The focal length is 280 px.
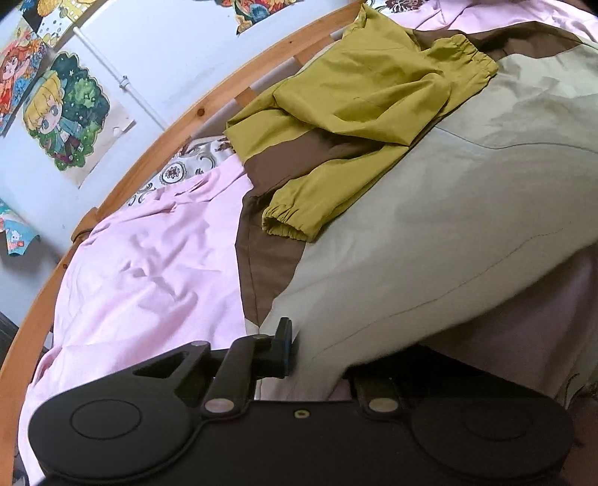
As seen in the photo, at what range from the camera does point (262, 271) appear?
0.957ft

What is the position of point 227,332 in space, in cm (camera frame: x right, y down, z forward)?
(-7.2, 7.3, 25.8)

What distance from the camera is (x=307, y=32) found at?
536 millimetres

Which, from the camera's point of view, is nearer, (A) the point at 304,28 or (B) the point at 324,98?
(B) the point at 324,98

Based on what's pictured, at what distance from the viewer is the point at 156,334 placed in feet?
0.83

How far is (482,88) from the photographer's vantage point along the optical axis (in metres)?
0.27

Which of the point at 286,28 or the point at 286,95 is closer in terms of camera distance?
the point at 286,95

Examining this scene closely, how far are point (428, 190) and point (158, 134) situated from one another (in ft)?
2.21

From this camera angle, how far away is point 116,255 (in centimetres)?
33.1

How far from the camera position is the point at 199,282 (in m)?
0.34

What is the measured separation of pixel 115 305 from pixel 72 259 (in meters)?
0.23

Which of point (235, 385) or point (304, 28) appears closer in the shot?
point (235, 385)

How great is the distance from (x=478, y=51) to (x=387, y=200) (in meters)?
0.29

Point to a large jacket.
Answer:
(449, 224)

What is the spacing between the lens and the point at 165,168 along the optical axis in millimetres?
562

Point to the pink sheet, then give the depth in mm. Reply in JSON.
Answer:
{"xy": [150, 269], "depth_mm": 329}

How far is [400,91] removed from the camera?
0.28 meters

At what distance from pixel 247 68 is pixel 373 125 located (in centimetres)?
45.1

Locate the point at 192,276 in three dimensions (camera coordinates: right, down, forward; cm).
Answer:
(-14.4, 2.5, 35.0)
